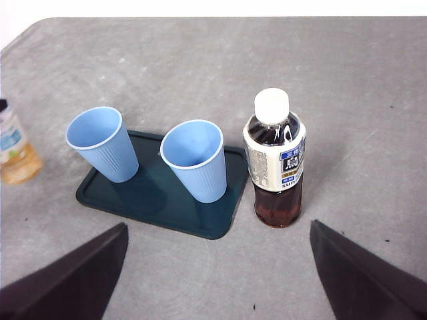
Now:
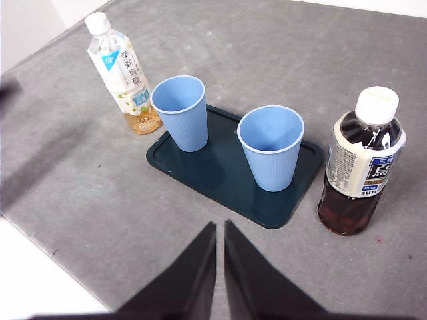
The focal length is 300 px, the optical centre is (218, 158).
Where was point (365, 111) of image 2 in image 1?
[263, 112]
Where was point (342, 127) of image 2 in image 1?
[249, 131]
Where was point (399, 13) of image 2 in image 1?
[292, 14]
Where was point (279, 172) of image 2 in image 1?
[211, 182]
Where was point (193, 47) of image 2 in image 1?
[108, 75]
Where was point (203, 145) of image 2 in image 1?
[134, 172]
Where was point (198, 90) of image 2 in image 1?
[115, 119]
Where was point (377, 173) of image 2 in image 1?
[289, 165]
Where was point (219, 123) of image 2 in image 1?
[147, 146]
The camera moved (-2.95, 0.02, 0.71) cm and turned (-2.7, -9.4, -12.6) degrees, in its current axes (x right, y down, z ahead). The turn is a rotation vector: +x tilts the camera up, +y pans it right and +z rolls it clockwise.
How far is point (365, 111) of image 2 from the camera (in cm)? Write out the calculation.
Same point in image 1: (263, 112)
Lens distortion: small
Without the rotation = (263, 112) rotated by (2.7, 9.4, 12.6) degrees = (326, 112)
Disparity in x = 326 - 365 = -39 px
Pixels from centre = 326 - 218 = 108 px
Depth = (focal length · move right - pixels from centre · move ahead) / disparity = (300 · (-2.95) - 108 · 0.71) / (-39) = (-885 - 76.68) / (-39) = -961.68 / (-39) = 24.7 cm
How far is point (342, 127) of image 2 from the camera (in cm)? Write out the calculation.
Same point in image 1: (249, 131)
Lens distortion: small
Without the rotation = (249, 131) rotated by (2.7, 9.4, 12.6) degrees = (307, 129)
Disparity in x = 307 - 342 = -35 px
Pixels from centre = 307 - 218 = 89 px
Depth = (focal length · move right - pixels from centre · move ahead) / disparity = (300 · (-2.95) - 89 · 0.71) / (-35) = (-885 - 63.19) / (-35) = -948.19 / (-35) = 27.1 cm
